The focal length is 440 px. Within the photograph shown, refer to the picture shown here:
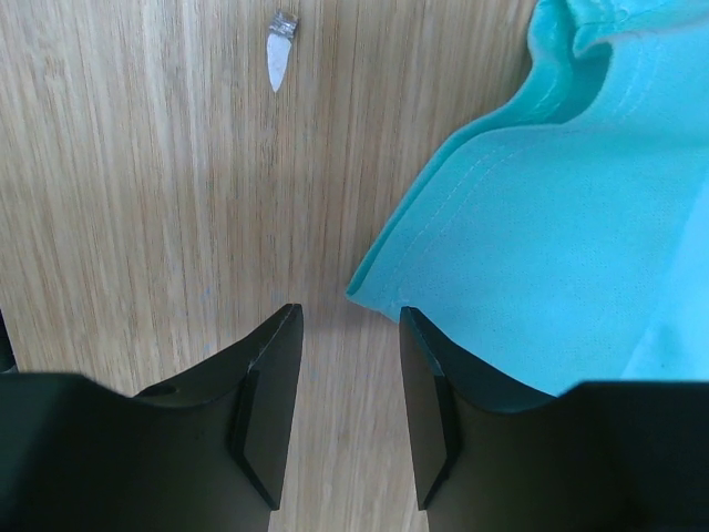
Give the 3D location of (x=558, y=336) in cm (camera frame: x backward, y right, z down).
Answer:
(-19.1, 9.0, 3.1)

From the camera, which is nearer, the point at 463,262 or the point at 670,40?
the point at 670,40

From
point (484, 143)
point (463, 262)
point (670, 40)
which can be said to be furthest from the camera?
point (463, 262)

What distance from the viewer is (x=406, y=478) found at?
0.22m

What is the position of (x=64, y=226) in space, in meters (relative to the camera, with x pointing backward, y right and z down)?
(-0.141, -0.096, -0.013)

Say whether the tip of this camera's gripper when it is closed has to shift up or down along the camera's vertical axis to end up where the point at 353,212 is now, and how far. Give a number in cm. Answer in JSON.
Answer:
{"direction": "up", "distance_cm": 3.7}

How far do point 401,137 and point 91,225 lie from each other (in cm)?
10.7

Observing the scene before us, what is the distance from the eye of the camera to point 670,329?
0.650 ft

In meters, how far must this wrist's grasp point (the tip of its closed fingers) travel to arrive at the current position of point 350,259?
0.02

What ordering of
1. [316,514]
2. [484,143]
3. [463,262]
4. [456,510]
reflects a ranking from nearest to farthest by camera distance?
[456,510]
[484,143]
[463,262]
[316,514]

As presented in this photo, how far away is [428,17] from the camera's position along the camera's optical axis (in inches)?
5.18

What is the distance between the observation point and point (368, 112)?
0.14 meters

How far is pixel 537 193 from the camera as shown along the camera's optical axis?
0.16 metres

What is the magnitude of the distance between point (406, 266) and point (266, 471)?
0.09 m

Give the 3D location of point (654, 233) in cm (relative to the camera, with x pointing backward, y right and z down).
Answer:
(-17.8, 12.3, -1.3)

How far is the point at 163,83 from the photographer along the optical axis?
0.419ft

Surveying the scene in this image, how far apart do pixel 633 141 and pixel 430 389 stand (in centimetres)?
12.1

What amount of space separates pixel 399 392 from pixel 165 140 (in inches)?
5.42

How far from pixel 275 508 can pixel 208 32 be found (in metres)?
0.13

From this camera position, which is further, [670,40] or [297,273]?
[297,273]

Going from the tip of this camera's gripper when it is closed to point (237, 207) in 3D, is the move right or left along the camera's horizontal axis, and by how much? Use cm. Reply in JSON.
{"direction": "left", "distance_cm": 3.7}

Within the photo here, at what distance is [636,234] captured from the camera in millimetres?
177

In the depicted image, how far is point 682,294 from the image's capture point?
19.1cm

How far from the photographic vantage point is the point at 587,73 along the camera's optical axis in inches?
4.87

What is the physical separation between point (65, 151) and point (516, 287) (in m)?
0.17

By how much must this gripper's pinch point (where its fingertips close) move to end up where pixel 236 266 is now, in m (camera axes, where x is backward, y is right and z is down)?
(-0.006, -0.040, -0.018)
